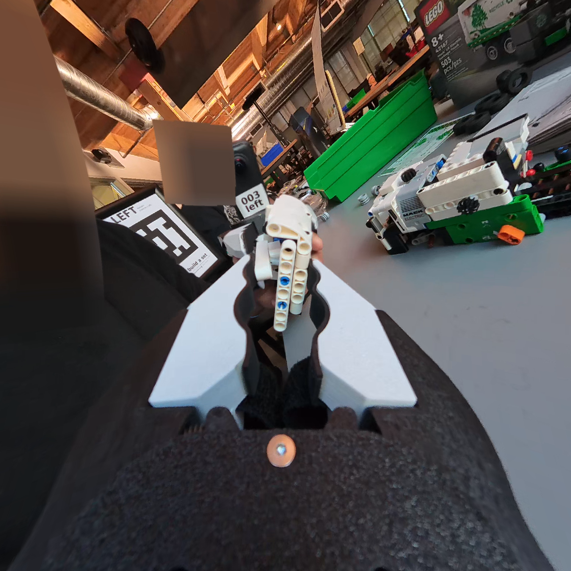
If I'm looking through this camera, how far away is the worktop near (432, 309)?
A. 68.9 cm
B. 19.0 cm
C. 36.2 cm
B
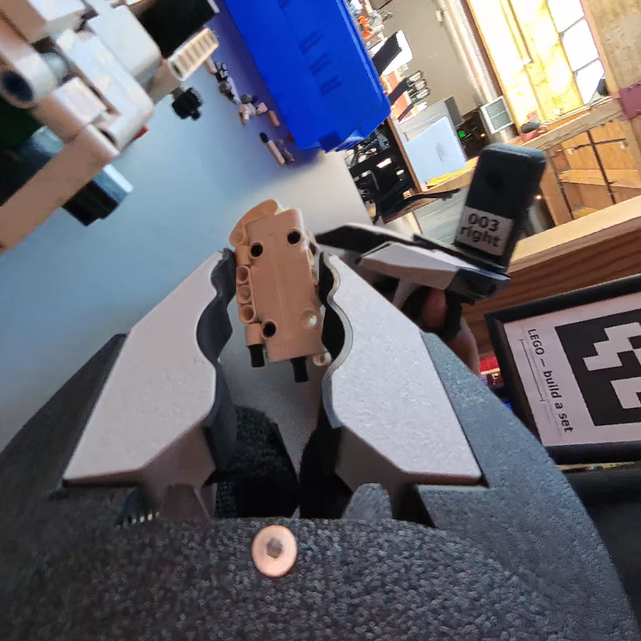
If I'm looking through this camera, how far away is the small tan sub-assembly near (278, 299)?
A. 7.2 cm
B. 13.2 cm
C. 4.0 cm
B
